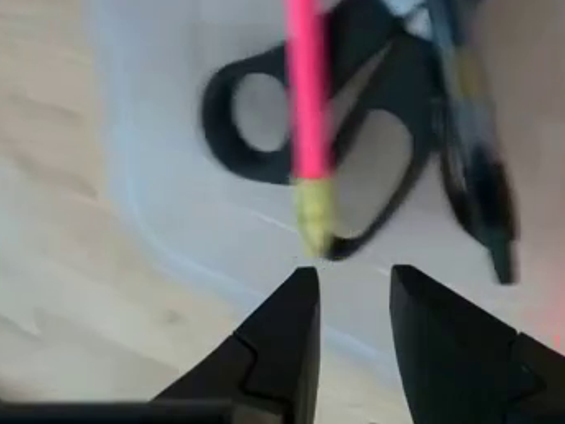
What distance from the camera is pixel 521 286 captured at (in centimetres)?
15.8

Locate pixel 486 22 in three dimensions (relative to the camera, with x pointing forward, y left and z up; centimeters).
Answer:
(12.2, -4.8, 4.5)

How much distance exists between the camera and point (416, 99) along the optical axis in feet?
0.41

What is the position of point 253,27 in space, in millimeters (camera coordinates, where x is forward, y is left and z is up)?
(152, 8, 54)

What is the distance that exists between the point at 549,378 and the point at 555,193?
3.57 inches

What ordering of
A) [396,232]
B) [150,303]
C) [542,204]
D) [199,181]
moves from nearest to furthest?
[542,204] < [396,232] < [199,181] < [150,303]

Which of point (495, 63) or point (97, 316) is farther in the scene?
point (97, 316)

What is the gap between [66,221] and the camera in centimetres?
25.7

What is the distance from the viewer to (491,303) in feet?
0.54

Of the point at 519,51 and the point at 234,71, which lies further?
the point at 234,71

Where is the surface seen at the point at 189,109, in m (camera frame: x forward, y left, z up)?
(0.181, 0.031, 0.035)

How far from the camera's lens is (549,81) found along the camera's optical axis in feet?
0.40

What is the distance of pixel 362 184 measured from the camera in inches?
6.34

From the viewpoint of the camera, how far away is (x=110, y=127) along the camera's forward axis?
20.6 cm

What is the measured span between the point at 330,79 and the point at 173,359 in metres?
0.20

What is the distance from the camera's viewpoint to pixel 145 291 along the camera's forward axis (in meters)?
0.26

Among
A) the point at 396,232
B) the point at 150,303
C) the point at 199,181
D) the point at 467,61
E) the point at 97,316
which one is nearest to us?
the point at 467,61

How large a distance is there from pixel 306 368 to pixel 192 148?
0.423 feet

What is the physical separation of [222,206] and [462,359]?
0.14 meters

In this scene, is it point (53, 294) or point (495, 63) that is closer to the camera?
point (495, 63)

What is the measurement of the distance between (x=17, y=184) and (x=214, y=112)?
0.15 metres

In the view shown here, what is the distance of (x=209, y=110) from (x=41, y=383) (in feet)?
1.01

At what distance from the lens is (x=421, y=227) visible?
16.3 centimetres
